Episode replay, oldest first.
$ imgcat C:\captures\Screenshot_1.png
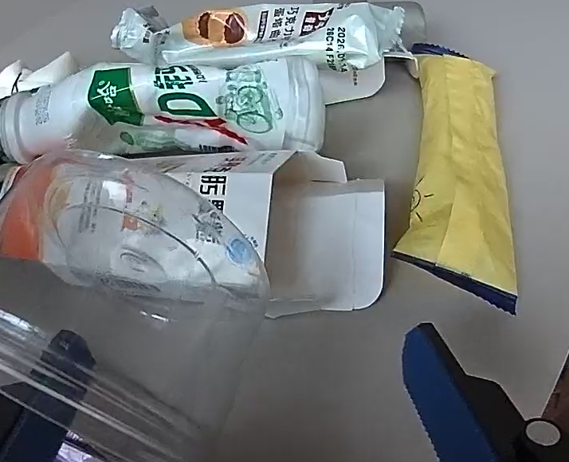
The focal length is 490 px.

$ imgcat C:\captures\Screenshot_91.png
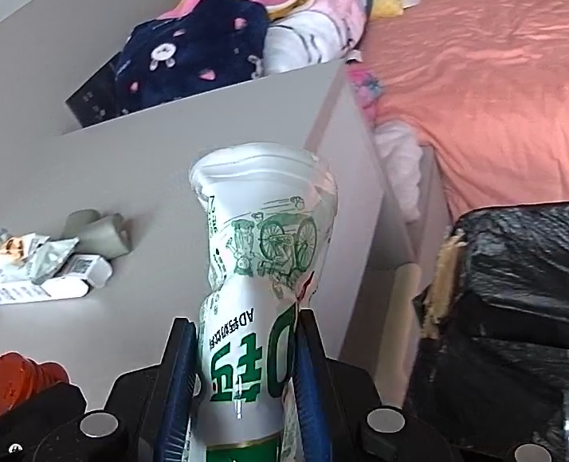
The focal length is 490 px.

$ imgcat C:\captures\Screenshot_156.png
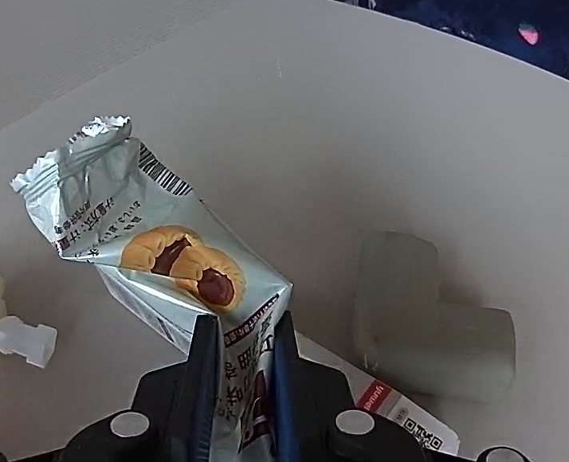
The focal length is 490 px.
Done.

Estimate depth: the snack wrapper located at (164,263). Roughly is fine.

13cm

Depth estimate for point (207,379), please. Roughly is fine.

9cm

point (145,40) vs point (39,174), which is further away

Point (145,40)

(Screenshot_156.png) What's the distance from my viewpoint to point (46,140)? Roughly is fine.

32cm

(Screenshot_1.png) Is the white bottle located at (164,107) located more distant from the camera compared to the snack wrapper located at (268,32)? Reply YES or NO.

NO

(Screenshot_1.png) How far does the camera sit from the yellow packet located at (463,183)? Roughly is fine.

17cm

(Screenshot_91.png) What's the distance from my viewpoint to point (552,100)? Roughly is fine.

75cm

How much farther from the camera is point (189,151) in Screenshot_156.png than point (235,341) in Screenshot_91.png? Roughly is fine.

19cm

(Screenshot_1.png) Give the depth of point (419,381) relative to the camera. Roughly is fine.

10cm

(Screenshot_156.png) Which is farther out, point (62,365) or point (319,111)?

Point (319,111)

